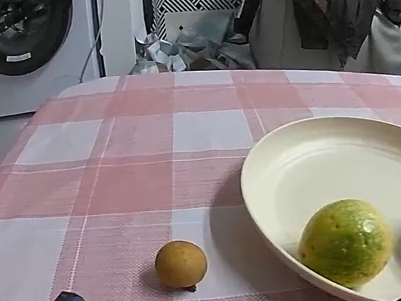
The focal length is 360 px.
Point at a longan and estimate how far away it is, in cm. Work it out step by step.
Pixel: (181, 265)
Edges: (154, 264), (207, 265)
Size in the image = √((207 - 154)² + (265 - 264)²) = 53 px
Actual size ≈ 2.8 cm
Distance = focal length · actual size / size in the image = 360 · 2.8 / 53 = 19.0 cm
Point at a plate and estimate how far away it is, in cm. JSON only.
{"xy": [305, 152], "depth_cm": 29.0}
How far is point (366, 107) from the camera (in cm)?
39.0
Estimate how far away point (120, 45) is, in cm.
124.3
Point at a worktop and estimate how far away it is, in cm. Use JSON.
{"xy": [141, 152], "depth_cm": 30.4}
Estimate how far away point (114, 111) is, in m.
0.362
